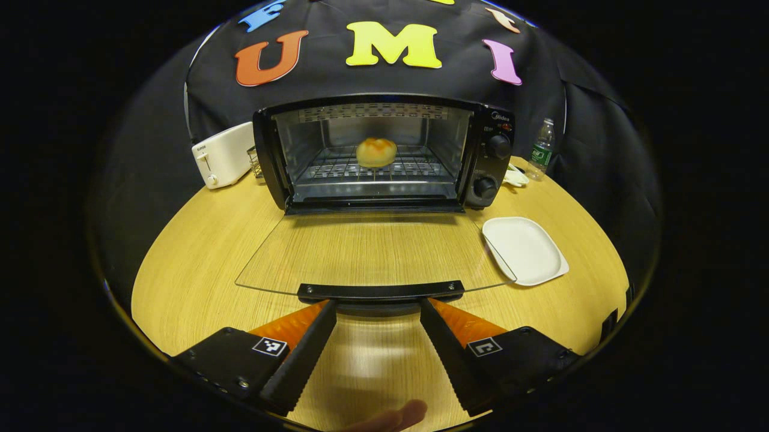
the golden bun real width:
6.3 cm
farther target (the black electric oven, the golden bun):
The golden bun
the empty white plate at (524, 249) ↔ the golden bun at (376, 152) distance:
26.8 cm
